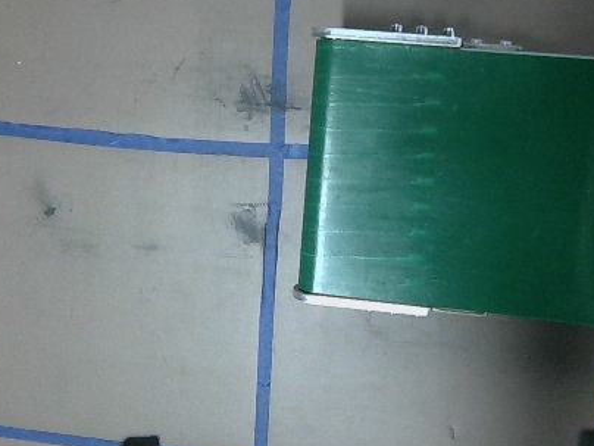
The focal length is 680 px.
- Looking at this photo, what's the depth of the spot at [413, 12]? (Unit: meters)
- About 0.433 meters.
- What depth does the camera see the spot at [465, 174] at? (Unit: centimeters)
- About 38.1 centimeters from the camera.
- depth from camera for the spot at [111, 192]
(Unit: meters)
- The spot at [111, 192] sits about 0.489 meters away.
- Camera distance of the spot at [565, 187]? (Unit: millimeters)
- Roughly 375 millimeters.
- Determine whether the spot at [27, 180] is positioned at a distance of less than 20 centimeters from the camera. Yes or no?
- no
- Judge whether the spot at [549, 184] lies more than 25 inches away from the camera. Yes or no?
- no
